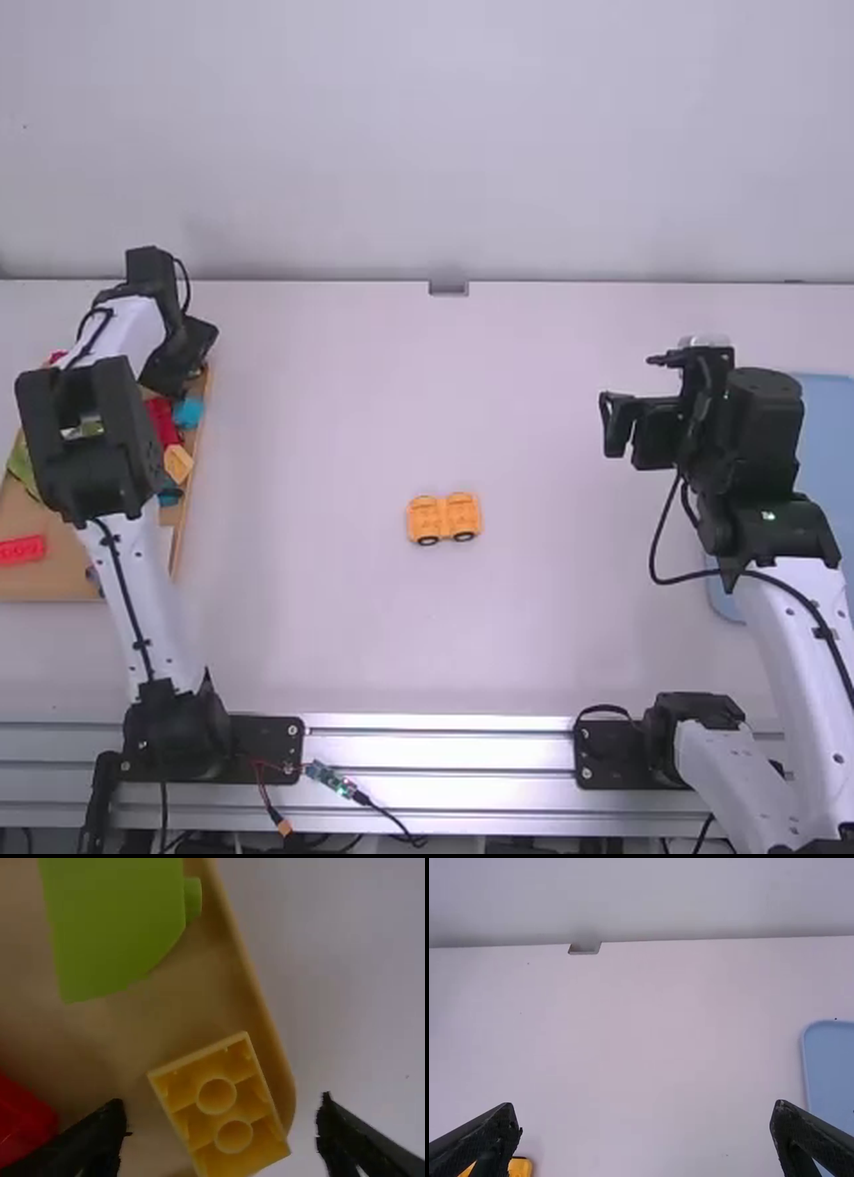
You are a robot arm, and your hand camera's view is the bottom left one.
Q1. What offset, measured in the gripper's frame, separates the fingertips from the green block seen at [120, 924]?
A1. left: 0.022 m, up: 0.067 m and back: 0.010 m

Q2. Tell me how far the end effector's fingertips are from the red block seen at [23, 1118].
A2. about 0.060 m

Q3. how far is the hand from the yellow brick seen at [234, 1136] at the finger tips
A3. about 0.010 m

